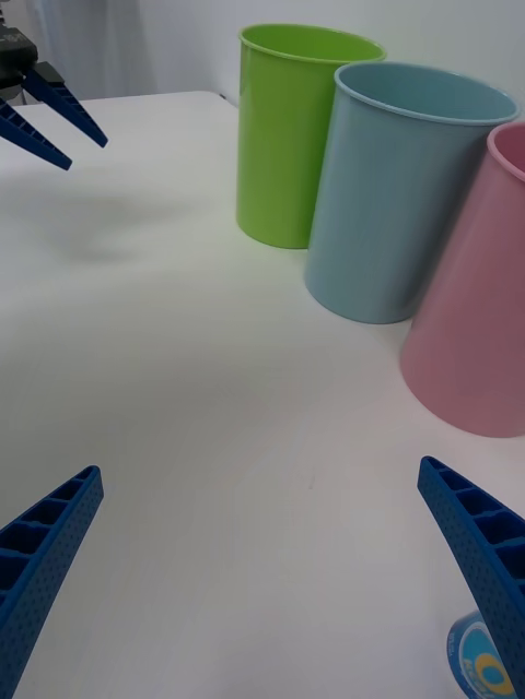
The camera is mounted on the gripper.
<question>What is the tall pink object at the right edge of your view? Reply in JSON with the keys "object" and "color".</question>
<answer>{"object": "bin", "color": "pink"}</answer>
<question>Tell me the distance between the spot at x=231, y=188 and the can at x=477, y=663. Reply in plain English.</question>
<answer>Measured in 3D, the distance from the spot at x=231, y=188 to the can at x=477, y=663 is 63.9 centimeters.</answer>
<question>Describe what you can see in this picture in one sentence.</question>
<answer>Three open bins, one green, one grayish blue and one pink, stand in a row on a white table, with my blue gripper fingers in the foreground, another blue gripper at the upper left, and part of a small blue item at the lower right.</answer>
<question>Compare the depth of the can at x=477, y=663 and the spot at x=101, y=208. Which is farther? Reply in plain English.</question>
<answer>As for the can at x=477, y=663 and the spot at x=101, y=208, the farther away is the spot at x=101, y=208.</answer>
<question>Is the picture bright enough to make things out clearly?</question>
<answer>Yes, the scene is lit well enough to see clearly, with soft shadows on the table.</answer>
